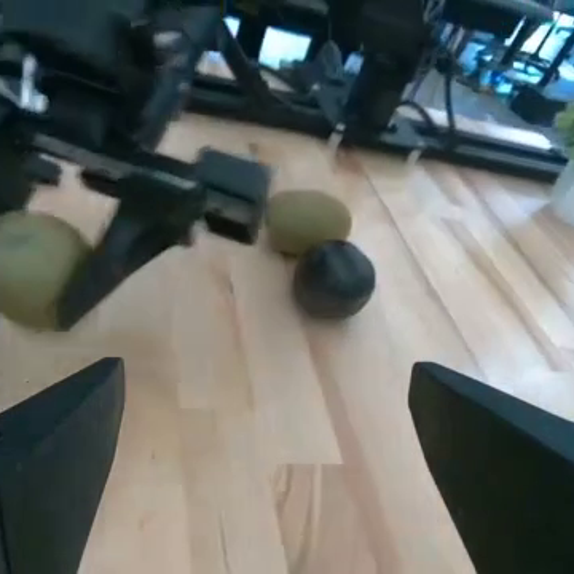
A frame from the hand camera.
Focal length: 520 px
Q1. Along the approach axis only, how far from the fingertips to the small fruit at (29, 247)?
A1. 113 mm.

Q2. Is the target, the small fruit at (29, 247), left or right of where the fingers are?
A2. Left.

